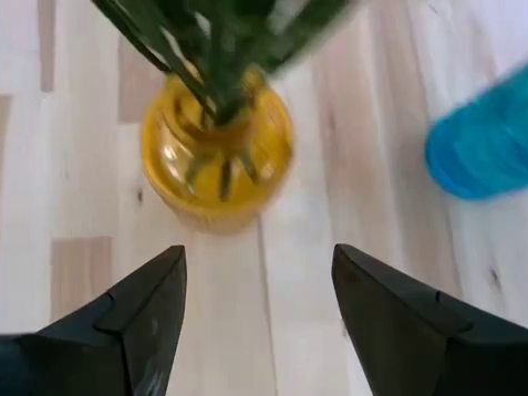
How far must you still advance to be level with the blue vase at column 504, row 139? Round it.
approx. 8 cm
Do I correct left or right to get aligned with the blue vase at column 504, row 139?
right
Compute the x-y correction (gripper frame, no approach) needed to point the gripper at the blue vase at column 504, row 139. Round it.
13 cm right and 2 cm up
